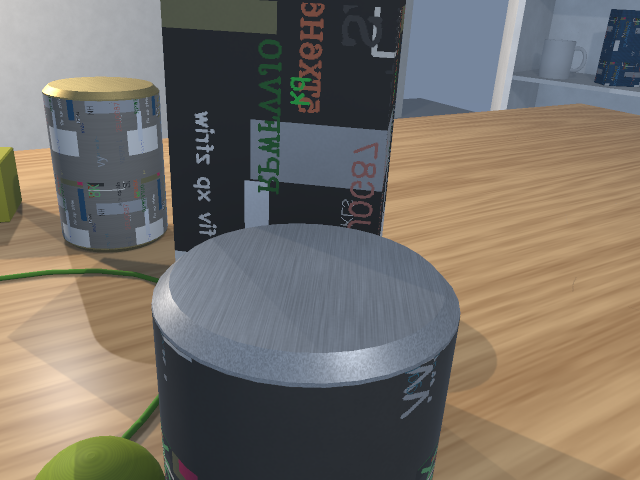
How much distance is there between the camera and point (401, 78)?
5.021 metres

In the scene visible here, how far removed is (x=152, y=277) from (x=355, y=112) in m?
0.234

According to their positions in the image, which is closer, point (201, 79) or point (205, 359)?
point (205, 359)

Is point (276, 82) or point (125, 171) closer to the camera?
point (276, 82)

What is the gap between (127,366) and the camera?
27.9 cm

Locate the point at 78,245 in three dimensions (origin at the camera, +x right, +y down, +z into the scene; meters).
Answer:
(-0.167, 0.004, 0.391)

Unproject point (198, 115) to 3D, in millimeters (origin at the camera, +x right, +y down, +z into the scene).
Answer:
(-37, -38, 171)

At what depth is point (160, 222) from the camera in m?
0.411

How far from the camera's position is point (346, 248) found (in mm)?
153

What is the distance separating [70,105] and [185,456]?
0.947ft

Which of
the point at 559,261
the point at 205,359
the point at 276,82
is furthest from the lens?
the point at 559,261

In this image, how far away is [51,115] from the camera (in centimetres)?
36.1

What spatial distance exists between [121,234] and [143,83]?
105 millimetres

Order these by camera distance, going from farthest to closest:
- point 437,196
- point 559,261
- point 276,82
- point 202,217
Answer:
point 437,196 > point 559,261 > point 202,217 > point 276,82

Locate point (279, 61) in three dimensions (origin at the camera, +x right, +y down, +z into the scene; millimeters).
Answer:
(-12, -51, 161)

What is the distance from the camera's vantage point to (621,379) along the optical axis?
0.948 ft

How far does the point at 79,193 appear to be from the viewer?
37.4 centimetres

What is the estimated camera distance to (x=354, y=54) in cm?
15.7

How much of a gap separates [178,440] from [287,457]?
29mm

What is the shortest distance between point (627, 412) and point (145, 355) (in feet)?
0.771

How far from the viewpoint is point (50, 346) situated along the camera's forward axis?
29.1cm

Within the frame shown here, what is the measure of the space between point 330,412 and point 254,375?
0.016 meters

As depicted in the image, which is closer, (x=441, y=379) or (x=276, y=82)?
(x=441, y=379)
